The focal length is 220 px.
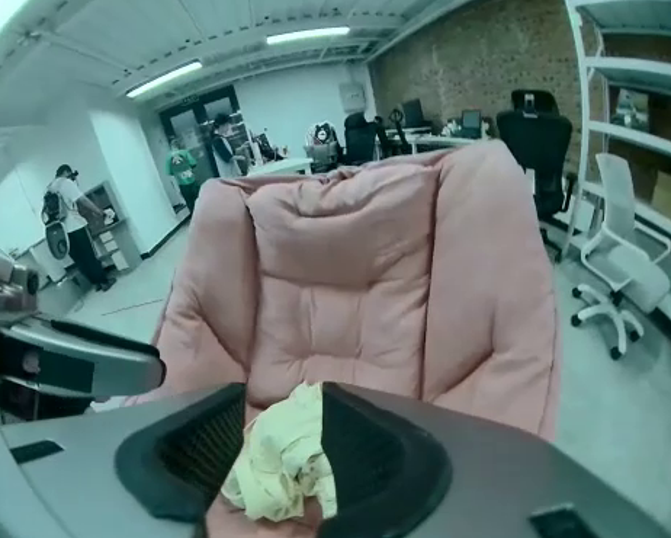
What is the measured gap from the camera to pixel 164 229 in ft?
10.149

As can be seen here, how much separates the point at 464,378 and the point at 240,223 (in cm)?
48.7

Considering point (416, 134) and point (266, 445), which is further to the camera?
point (416, 134)

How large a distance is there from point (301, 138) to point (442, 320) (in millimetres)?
4711

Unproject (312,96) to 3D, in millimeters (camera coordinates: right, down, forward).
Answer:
(-307, -3482, 3817)

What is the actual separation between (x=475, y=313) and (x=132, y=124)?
15.793 feet

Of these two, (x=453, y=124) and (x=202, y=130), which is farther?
(x=202, y=130)

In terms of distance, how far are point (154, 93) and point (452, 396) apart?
5193 millimetres

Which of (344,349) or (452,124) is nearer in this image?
(344,349)

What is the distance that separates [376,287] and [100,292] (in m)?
3.377

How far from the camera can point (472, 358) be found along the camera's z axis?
0.284m

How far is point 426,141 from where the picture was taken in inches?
110.12

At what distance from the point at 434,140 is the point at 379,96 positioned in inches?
93.44

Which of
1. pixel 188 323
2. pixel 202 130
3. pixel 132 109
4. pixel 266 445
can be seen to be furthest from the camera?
pixel 202 130

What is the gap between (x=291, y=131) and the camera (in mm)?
3996

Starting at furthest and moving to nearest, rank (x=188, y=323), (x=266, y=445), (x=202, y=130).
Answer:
(x=202, y=130)
(x=188, y=323)
(x=266, y=445)

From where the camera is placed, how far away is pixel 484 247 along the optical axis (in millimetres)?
292

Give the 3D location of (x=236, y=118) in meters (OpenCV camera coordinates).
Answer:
(-1.832, -3.033, 3.575)

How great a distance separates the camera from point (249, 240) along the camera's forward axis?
1.437ft

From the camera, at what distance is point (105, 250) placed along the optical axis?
1937 mm

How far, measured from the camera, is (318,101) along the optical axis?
3.886 meters

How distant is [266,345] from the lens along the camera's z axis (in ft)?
1.390

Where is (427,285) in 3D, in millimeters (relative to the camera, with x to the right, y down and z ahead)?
(161, 28, 380)
